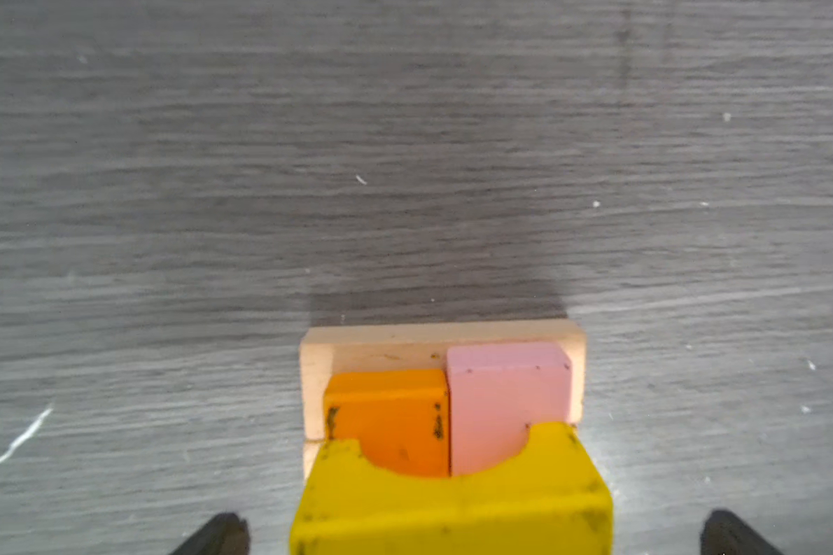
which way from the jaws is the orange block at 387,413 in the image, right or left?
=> left
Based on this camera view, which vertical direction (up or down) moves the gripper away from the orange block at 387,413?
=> down
